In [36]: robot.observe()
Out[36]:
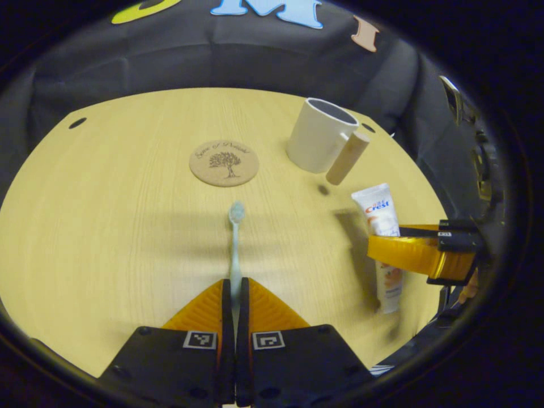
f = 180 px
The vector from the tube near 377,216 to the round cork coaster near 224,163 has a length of 20.4 centimeters.
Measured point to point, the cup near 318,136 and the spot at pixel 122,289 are 31.2 centimeters apart.
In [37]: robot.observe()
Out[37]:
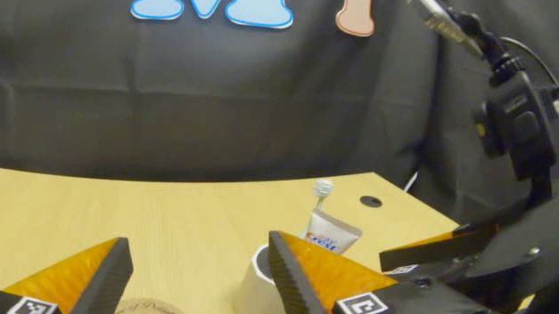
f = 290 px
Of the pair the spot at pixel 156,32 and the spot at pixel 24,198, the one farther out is the spot at pixel 156,32.
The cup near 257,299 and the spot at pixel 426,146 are 96.1 centimeters apart.
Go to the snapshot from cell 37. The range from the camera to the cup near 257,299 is 28.0 centimeters.
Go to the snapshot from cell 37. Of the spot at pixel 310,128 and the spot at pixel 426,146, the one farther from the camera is the spot at pixel 426,146.
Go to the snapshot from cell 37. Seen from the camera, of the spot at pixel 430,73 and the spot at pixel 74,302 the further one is the spot at pixel 430,73.
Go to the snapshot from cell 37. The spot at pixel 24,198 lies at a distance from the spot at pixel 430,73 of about 125.3 centimeters.
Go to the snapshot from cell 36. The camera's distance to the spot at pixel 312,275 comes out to 17.8 centimeters.
